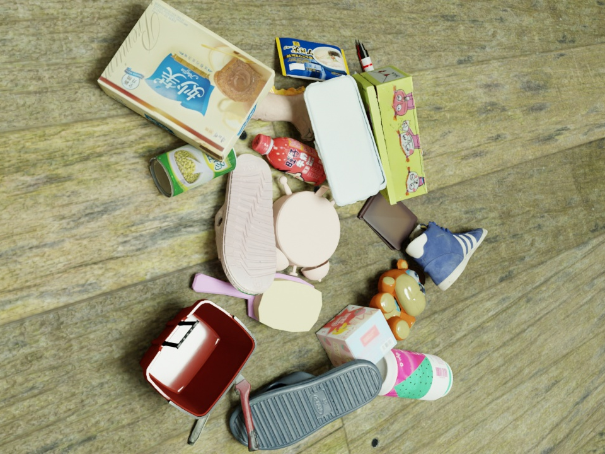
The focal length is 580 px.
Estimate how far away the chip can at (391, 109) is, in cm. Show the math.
Edge pixels: (380, 68), (403, 164)
Real size parallel to the image plane ~ 19.1 cm
Size in the image = sqrt((403 - 380)**2 + (164 - 68)**2) = 99 px
Depth = focal length * real size / size in the image = 580 * 19.1 / 99 = 111.9 cm
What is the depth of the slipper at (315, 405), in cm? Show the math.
Edge pixels: (235, 438), (373, 363)
Real size parallel to the image plane ~ 26.6 cm
Size in the image = sqrt((373 - 235)**2 + (438 - 363)**2) = 157 px
Depth = focal length * real size / size in the image = 580 * 26.6 / 157 = 98.3 cm
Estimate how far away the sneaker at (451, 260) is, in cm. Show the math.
Edge pixels: (485, 229), (433, 282)
Real size parallel to the image plane ~ 15.2 cm
Size in the image = sqrt((485 - 433)**2 + (282 - 229)**2) = 74 px
Depth = focal length * real size / size in the image = 580 * 15.2 / 74 = 119.1 cm
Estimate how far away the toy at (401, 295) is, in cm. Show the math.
Edge pixels: (378, 277), (415, 320)
Real size parallel to the image plane ~ 10.7 cm
Size in the image = sqrt((415 - 378)**2 + (320 - 277)**2) = 57 px
Depth = focal length * real size / size in the image = 580 * 10.7 / 57 = 108.9 cm
